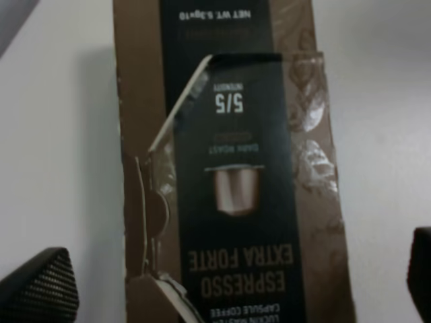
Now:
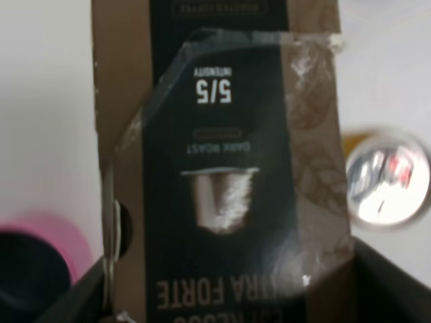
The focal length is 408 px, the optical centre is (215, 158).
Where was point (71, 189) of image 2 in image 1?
out of view
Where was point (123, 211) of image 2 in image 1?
moved
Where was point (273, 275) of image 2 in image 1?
moved
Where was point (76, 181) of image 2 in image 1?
out of view
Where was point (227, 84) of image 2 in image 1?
moved
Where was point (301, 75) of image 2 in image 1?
moved
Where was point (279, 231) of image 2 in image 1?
moved
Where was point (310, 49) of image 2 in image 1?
moved
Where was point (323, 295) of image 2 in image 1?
moved
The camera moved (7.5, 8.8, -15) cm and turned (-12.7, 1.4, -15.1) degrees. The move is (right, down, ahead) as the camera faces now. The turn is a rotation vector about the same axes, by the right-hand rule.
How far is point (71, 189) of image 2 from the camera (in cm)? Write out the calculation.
Match in image 1: out of view, so can't triangulate
Depth ~ 32.2 cm
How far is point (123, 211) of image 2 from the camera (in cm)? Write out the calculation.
Match in image 1: it moved, so can't triangulate
Depth ~ 8.3 cm
